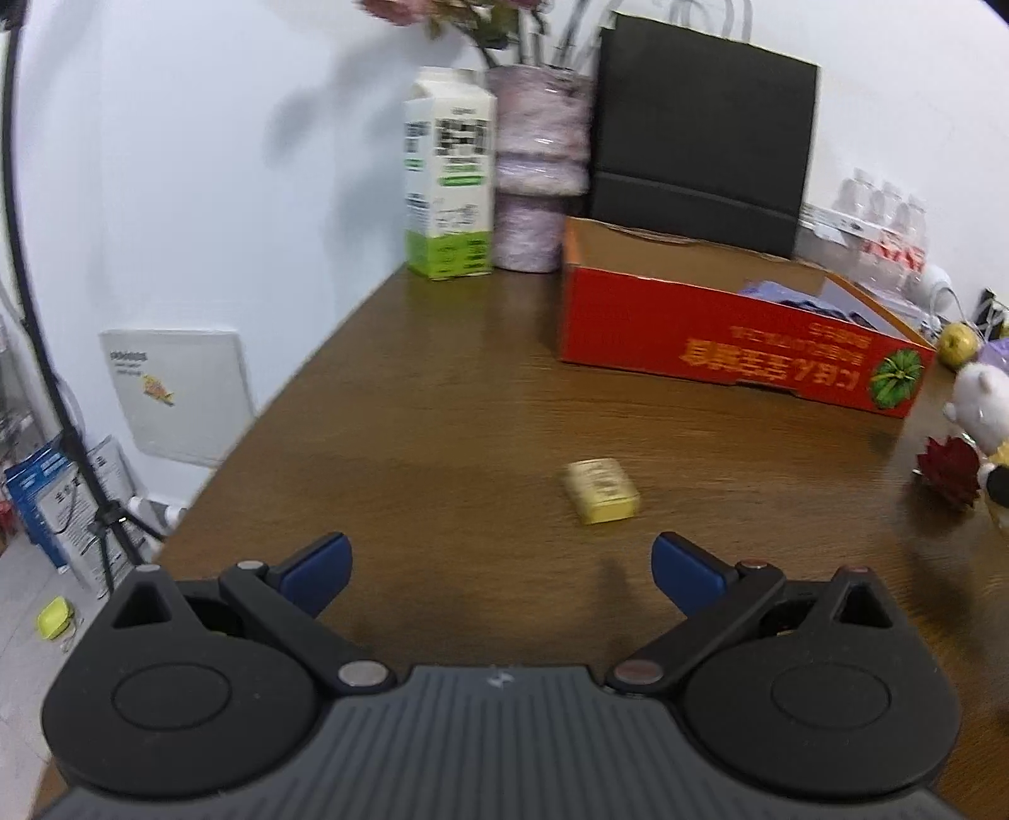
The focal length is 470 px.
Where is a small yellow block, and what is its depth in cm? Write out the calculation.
Position in the image: (600, 488)
Opposite edges: (571, 495), (632, 484)
Apparent size = sqrt((632 - 571)^2 + (495 - 484)^2) = 62 px
Real size ≈ 2.8 cm
Depth = focal length * real size / apparent size = 470 * 2.8 / 62 = 21.2 cm
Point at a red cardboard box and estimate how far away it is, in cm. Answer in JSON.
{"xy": [649, 303], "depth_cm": 29.4}
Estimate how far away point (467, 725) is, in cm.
4.9
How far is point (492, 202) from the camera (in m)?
0.498
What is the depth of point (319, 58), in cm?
47.7
